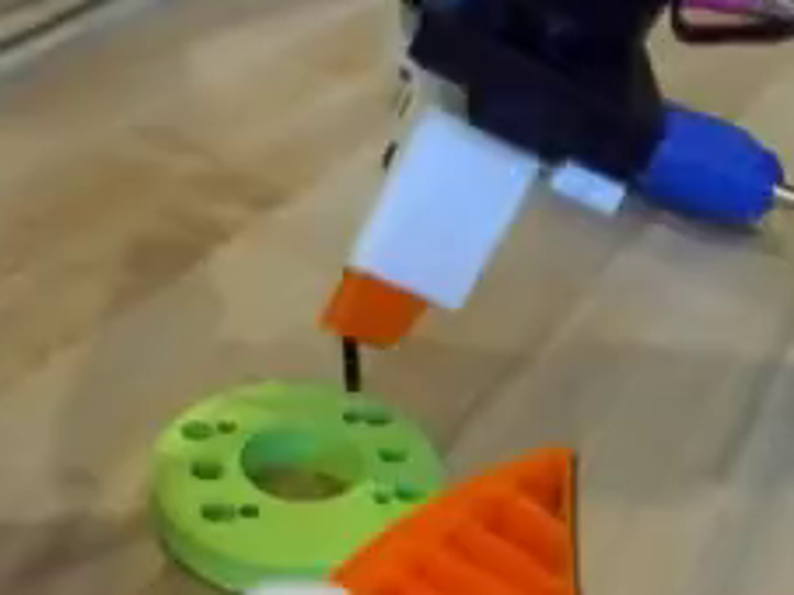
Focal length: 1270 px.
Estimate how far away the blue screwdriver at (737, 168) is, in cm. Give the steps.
Real size ≈ 4.2 cm
Edges: (714, 222), (751, 139)
Apparent size = √((751 - 714)² + (222 - 139)²) = 91 px
Depth = focal length × real size / apparent size = 1270 × 4.2 / 91 = 58.6 cm
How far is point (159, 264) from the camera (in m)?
0.50
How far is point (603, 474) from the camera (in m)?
0.45
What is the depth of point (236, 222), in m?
0.54
